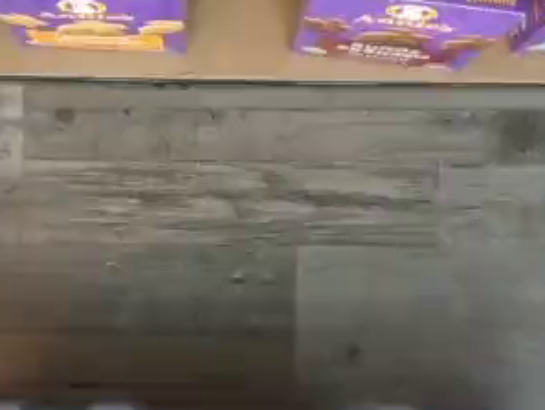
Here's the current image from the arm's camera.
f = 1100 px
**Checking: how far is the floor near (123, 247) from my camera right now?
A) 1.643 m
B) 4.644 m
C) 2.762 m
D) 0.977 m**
D

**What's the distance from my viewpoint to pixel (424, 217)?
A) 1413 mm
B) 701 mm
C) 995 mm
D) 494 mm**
C

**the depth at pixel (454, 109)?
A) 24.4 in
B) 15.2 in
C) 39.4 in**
C

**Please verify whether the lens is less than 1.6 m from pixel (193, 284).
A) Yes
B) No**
A

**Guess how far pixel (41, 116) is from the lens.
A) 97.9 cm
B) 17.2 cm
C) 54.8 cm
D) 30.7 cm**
A

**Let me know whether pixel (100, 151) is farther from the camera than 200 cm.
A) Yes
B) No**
B

